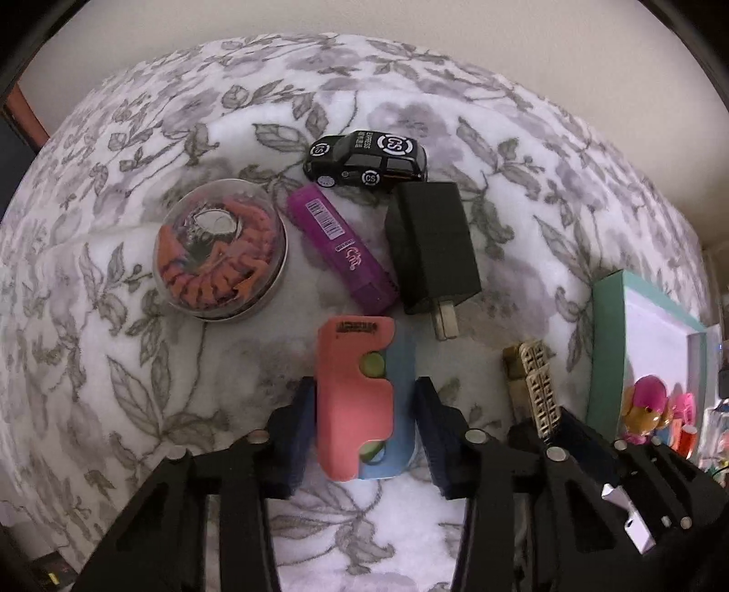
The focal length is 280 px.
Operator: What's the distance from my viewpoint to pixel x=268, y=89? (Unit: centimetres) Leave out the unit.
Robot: 17.7
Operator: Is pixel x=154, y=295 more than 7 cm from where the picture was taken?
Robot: Yep.
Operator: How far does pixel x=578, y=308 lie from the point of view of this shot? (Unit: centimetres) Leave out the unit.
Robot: 14.6
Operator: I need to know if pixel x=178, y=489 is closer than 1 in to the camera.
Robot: Nope.
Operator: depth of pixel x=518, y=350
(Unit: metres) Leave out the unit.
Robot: 0.122
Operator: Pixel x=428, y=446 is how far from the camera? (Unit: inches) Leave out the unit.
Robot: 3.5
